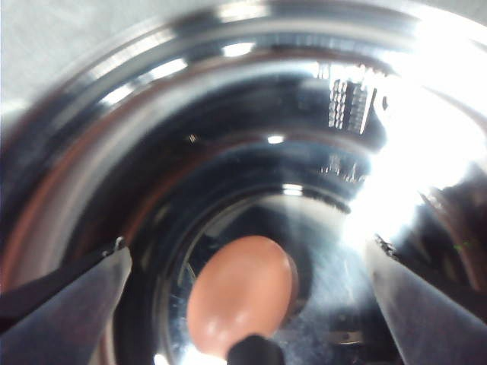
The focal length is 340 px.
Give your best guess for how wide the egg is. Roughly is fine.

6 centimetres

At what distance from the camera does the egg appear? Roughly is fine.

14 centimetres

